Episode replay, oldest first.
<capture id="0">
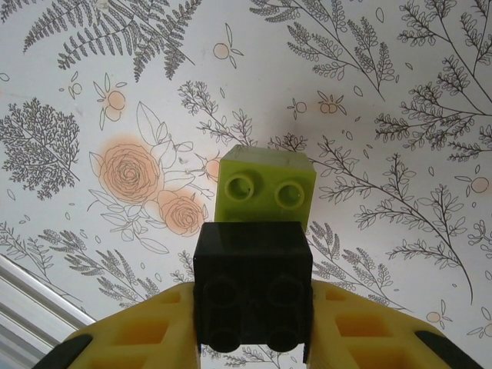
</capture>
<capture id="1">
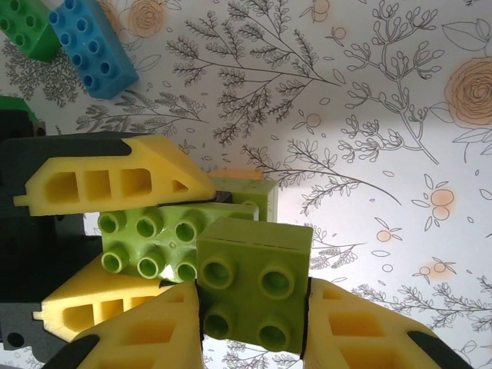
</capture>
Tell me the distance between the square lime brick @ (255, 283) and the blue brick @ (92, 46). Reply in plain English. The Euclidean distance from the square lime brick @ (255, 283) to the blue brick @ (92, 46) measures 20.0 cm.
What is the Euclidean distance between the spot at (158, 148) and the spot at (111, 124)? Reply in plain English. The segment joining the spot at (158, 148) and the spot at (111, 124) has a length of 14.2 cm.
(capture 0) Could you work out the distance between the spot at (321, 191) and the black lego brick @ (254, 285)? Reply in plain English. As the crow flies, the spot at (321, 191) to the black lego brick @ (254, 285) is 10.5 cm.
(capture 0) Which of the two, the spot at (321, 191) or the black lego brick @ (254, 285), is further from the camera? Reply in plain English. Of the spot at (321, 191) and the black lego brick @ (254, 285), the one sitting further away is the spot at (321, 191).
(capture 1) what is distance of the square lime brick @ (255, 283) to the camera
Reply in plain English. From where the picture was taken, the square lime brick @ (255, 283) is about 8.0 cm away.
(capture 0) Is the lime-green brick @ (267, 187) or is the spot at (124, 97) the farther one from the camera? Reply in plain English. Between the lime-green brick @ (267, 187) and the spot at (124, 97), the greater distance from the camera belongs to the spot at (124, 97).
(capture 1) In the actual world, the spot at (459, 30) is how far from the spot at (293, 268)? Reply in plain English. Straight-line distance, the spot at (459, 30) to the spot at (293, 268): 18.0 cm.
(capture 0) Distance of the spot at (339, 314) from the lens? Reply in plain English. The estimated depth of the spot at (339, 314) from the camera is 7.1 cm.
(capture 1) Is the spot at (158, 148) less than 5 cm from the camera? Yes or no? no
